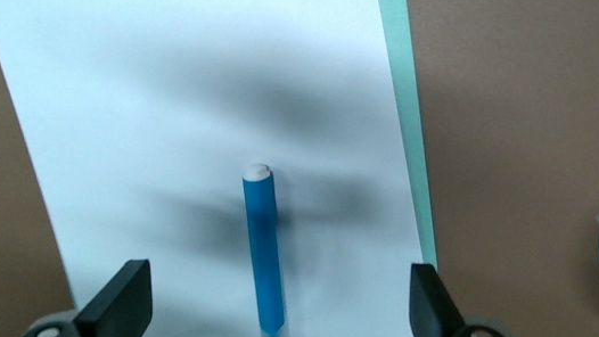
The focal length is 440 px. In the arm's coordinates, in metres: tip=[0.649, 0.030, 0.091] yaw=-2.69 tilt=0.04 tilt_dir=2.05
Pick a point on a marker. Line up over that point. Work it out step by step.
Marker: pixel (259, 186)
Spot straight below the gripper: (293, 192)
Error right in the picture ~ -0.018 m
Error up in the picture ~ 0.008 m
Picture right, in the arm's axes = (cos(yaw), sin(yaw)) = (cos(-2.69), sin(-2.69)) = (-0.900, -0.436)
Picture up, in the arm's axes = (-sin(yaw), cos(yaw)) = (0.436, -0.900)
Move = error right * picture right + error up * picture up = -0.018 * (-0.900, -0.436) + 0.008 * (0.436, -0.900) = (0.020, 0.001) m
Goal = tip + move = (0.649, 0.030) + (0.020, 0.001) = (0.669, 0.031) m
Distance to move = sqrt(0.020**2 + 0.001**2) = 0.02002 m
Already lined up (within 0.02 m)? 0.02002 >= 0.02, so no
